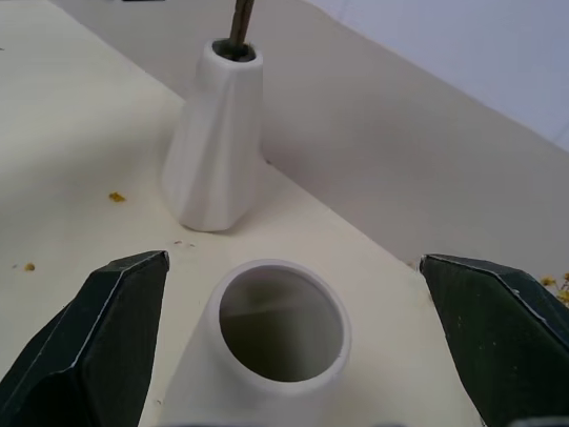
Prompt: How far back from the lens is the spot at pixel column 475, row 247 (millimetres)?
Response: 440 millimetres

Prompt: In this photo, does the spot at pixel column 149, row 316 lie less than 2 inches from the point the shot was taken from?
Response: no

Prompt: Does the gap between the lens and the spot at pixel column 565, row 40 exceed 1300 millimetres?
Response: no

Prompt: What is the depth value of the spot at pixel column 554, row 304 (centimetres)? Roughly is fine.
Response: 7 centimetres

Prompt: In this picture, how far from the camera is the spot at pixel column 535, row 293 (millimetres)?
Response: 72 millimetres

